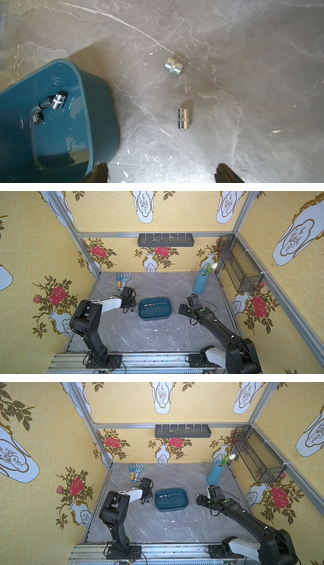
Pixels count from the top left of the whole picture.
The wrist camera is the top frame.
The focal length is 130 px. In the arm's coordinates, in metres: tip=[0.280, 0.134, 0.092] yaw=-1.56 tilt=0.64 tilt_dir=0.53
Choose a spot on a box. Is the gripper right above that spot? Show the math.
Box: pixel (101, 122)
Where the gripper would land: (179, 142)
Error right in the image ≈ -0.097 m
Error up in the image ≈ 0.026 m
Image right, in the arm's axes = (cos(yaw), sin(yaw)) = (cos(-1.56), sin(-1.56)) = (0.011, -1.000)
Image up, in the arm's axes = (-sin(yaw), cos(yaw)) = (1.000, 0.011)
Move = error right · image right + error up · image up = -0.097 · (0.011, -1.000) + 0.026 · (1.000, 0.011) = (0.025, 0.097) m
New position = tip + move = (0.280, 0.134) + (0.025, 0.097) = (0.305, 0.231) m
Length of the move = √(0.025² + 0.097²) = 0.100 m
Lined up (within 0.02 m)? 0.100 ≥ 0.02, so no
